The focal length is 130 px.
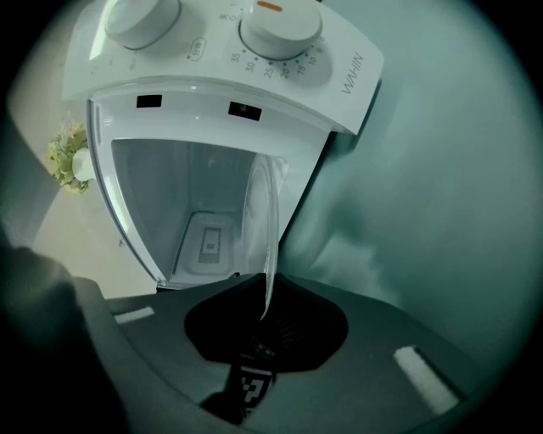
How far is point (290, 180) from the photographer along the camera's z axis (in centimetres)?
13.3

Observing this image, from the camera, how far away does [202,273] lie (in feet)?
0.86

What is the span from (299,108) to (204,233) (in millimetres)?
378

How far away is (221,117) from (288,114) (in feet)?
0.18

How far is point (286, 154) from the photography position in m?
0.12

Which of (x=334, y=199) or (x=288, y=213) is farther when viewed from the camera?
(x=288, y=213)

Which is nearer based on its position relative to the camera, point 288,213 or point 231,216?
point 288,213

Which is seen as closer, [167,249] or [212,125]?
[212,125]

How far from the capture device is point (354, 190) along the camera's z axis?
0.09m

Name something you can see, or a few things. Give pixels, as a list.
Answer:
- plate (266, 219)

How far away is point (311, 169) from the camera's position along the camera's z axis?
129 millimetres

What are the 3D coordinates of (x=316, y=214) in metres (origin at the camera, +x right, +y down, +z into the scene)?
(0.048, 0.002, 0.134)

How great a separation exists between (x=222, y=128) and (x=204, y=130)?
0.01 m

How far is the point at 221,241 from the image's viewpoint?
0.36m

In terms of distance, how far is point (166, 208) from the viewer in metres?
0.23

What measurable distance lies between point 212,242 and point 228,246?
4.8 centimetres

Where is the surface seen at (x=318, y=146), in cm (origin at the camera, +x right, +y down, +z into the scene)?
(4.5, -6.5, 11.3)

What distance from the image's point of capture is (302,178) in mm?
134
